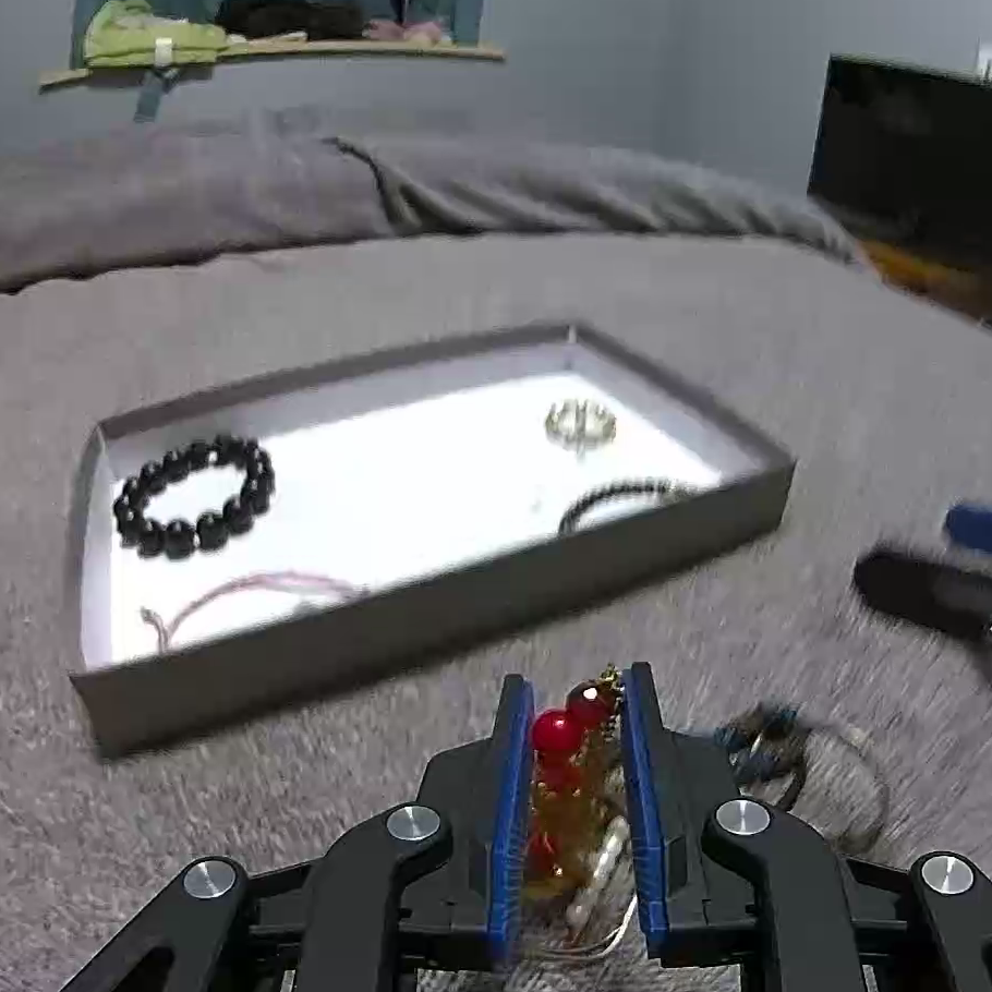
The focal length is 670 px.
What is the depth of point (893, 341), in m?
0.592
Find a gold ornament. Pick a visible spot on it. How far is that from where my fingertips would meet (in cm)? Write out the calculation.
Where the fingertips would meet: pixel (578, 703), depth ~ 13.1 cm
Gold ornament: pixel (581, 424), depth ~ 36.4 cm
Ahead = object depth - fingertip depth = 36.4 - 13.1 = 23.3 cm
Right of the fingertips ~ 0.1 cm
Down from the fingertips ~ -9.1 cm
Total distance = sqrt(ahead**2 + right**2 + down**2) = sqrt(23.3**2 + 0.1**2 + (-9.1)**2) = 25.0 cm
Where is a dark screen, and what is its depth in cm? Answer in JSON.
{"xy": [935, 157], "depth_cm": 128.0}
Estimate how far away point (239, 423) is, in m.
0.321
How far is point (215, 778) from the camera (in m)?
0.168
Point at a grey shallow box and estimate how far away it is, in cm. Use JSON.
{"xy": [407, 637], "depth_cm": 21.1}
